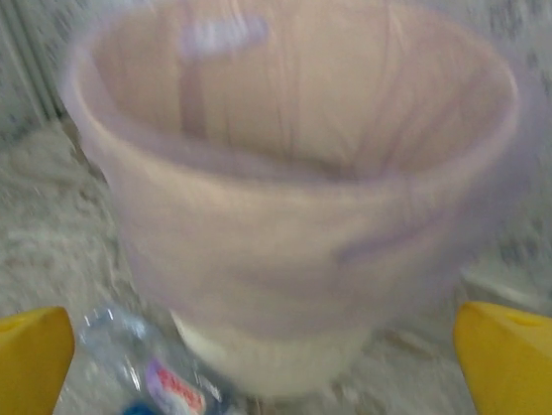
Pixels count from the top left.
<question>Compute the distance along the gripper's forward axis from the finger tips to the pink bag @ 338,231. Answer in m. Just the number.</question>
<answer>0.058</answer>
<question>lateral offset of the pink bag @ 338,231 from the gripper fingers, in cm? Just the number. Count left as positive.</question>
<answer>-3.0</answer>
